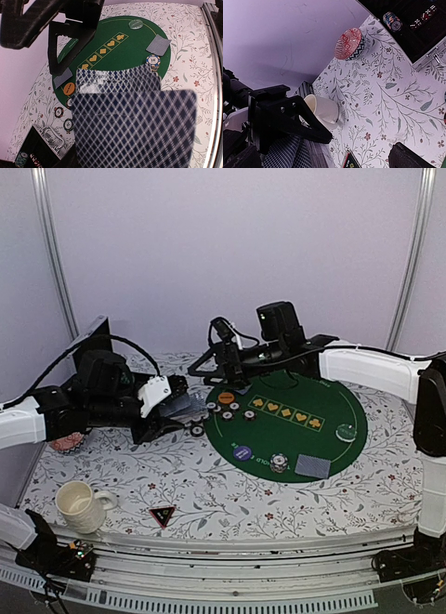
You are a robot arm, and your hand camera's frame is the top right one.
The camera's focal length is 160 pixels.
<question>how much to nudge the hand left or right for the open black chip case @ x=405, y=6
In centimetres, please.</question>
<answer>23.4 centimetres to the right</answer>
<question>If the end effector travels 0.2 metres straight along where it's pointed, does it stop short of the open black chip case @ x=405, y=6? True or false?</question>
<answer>true</answer>
